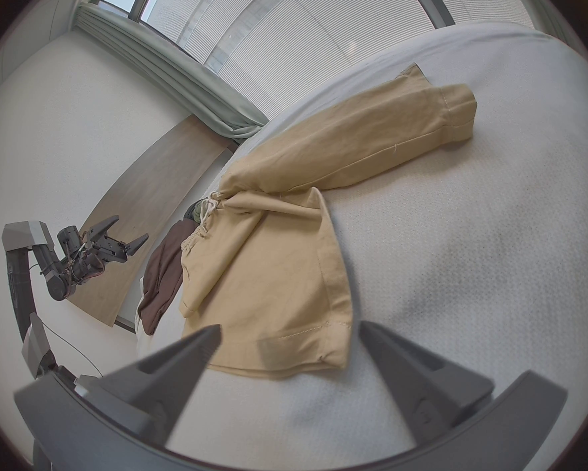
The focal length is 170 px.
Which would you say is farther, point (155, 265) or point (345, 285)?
point (155, 265)

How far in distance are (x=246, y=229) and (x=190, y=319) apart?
14.6 cm

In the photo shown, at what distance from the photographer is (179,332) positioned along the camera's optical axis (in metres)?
0.205

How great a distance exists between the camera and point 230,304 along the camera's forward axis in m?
0.156

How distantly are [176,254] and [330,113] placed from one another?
471 millimetres

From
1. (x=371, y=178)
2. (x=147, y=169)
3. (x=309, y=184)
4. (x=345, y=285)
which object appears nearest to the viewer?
(x=345, y=285)

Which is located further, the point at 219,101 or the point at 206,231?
the point at 219,101

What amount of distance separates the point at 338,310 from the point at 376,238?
0.046m

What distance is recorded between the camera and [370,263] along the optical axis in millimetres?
89

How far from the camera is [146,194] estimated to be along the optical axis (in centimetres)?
77.2

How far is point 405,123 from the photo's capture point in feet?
0.284

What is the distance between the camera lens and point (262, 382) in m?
0.086

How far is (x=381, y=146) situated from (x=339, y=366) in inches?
5.07

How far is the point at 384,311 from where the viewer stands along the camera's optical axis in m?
0.070

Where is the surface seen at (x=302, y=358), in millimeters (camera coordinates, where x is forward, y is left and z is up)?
(80, -5, -65)

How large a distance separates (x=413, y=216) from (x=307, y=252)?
0.074 m

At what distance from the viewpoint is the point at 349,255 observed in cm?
10.1

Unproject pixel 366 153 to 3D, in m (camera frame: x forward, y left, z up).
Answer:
(0.106, -0.050, 0.056)

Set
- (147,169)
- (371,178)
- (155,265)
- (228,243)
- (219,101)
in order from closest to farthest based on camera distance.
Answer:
(371,178), (228,243), (155,265), (147,169), (219,101)

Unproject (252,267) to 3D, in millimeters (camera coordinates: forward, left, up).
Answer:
(166, 41, -32)

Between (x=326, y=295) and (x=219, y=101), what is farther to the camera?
(x=219, y=101)

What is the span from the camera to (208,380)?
11.3 cm

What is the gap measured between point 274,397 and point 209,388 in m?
0.079
